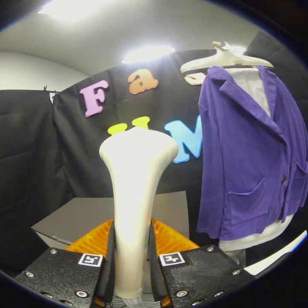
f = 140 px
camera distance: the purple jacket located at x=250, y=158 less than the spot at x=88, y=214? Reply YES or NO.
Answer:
YES.
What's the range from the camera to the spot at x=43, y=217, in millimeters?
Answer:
689 mm.
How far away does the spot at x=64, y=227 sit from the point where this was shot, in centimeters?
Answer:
32.5 cm.
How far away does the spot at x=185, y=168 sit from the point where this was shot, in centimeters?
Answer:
90.2 cm.
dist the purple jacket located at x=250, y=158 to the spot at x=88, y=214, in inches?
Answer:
21.4 in.
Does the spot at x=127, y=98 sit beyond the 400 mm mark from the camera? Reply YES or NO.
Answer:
YES.
